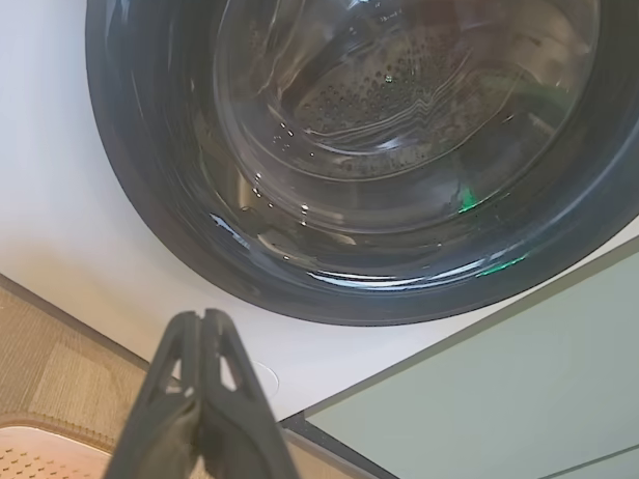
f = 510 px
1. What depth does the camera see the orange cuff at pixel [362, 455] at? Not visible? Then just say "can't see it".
can't see it
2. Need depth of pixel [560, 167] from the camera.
That's 0.483 m.
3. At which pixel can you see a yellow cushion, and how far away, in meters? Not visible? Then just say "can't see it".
can't see it
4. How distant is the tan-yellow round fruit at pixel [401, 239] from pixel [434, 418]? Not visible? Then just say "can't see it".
can't see it
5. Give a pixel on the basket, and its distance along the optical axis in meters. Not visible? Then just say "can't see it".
[6, 458], 0.373 m
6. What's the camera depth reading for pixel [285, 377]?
0.671 m, roughly.
